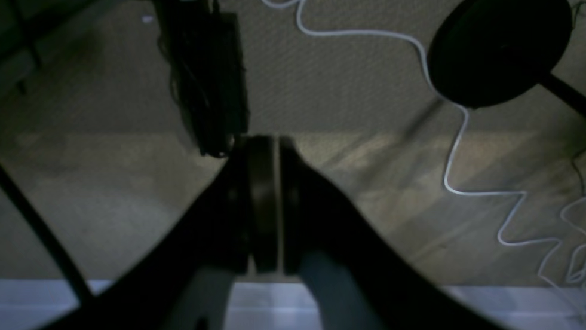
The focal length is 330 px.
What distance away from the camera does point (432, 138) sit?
659 mm

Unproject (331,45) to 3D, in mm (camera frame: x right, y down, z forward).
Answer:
(59, -187, 533)

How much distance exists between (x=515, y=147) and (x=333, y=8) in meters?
0.480

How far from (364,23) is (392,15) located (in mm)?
42

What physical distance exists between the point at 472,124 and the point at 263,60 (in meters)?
0.417

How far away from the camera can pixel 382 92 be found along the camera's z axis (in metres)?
0.590

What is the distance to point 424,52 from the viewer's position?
54.6cm

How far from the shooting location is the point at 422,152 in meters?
0.677

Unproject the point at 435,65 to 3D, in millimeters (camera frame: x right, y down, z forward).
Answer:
(233, -163, 564)

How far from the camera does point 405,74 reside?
0.574 metres

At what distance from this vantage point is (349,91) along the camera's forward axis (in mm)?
582

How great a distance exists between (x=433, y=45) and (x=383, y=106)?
12.1 cm

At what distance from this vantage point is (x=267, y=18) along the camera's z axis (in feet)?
1.645

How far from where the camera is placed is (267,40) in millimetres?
521

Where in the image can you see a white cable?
[447, 169]
